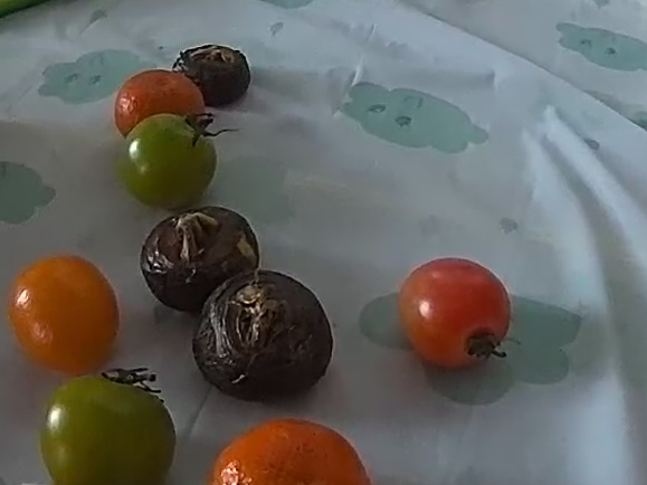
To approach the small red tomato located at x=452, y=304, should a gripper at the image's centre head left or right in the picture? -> right
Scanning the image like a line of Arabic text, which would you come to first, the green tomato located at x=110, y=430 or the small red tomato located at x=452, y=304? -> the small red tomato
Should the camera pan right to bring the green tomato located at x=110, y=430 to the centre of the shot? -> no
